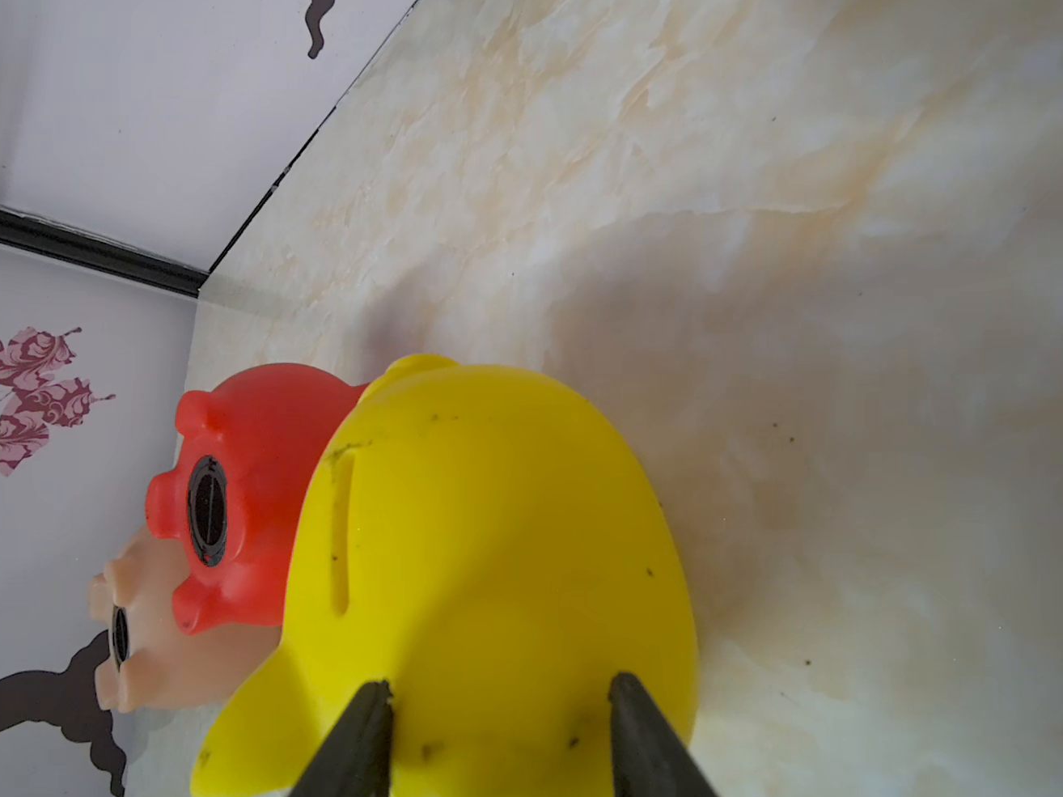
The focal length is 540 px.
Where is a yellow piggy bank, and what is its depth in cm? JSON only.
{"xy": [484, 578], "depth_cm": 10.2}
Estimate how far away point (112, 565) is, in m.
0.310
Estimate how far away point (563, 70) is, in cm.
25.5
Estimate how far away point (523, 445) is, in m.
0.113
